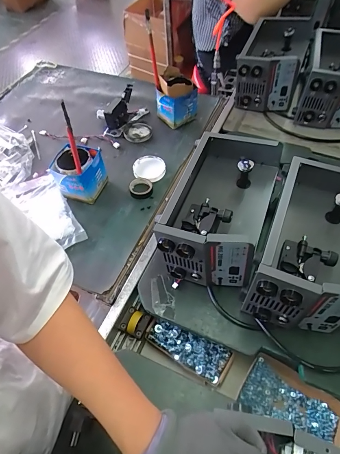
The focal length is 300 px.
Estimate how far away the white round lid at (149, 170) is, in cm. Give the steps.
Edge pixels: (132, 169), (166, 169)
Physical size ≈ 9.2 cm
Size in pixels = 166 - 132 = 34 px
Distance = focal length · physical size / size in pixels = 300 · 9.2 / 34 = 81.2 cm
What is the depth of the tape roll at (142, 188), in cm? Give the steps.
Edge pixels: (129, 188), (153, 188)
Physical size ≈ 6.2 cm
Size in pixels = 153 - 129 = 24 px
Distance = focal length · physical size / size in pixels = 300 · 6.2 / 24 = 77.5 cm
